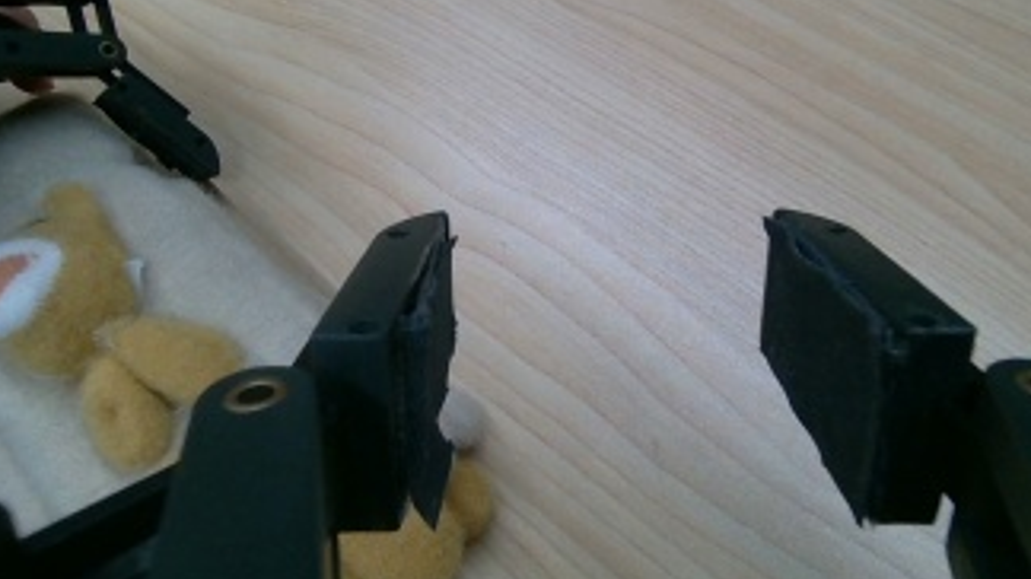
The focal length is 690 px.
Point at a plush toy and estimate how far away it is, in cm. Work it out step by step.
Position in the image: (55, 281)
Edge pixels: (17, 240), (174, 406)
Span in pixels = √((174 − 17)² + (406 − 240)²) = 228 px
Actual span ≈ 5.3 cm
Distance from the camera = focal length × actual span ÷ span in pixels = 690 × 5.3 ÷ 228 = 16.0 cm
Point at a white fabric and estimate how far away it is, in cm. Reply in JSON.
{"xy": [27, 462], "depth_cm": 15.9}
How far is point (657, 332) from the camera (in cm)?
19.9
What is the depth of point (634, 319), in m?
0.202
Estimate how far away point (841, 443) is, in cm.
8.1
